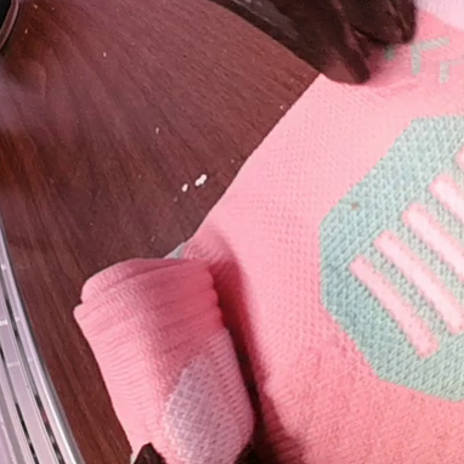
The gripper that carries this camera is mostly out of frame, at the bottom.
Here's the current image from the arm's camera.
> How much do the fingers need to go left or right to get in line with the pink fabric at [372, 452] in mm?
Just about 33 mm to the right.
